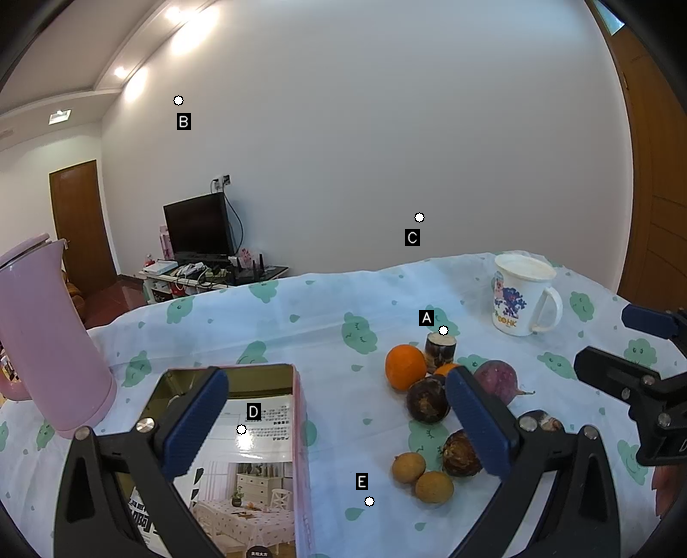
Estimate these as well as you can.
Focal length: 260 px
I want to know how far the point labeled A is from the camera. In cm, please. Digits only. 34.8
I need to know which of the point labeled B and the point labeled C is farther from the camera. point labeled B
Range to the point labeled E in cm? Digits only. 14.9
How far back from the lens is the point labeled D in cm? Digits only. 21.6
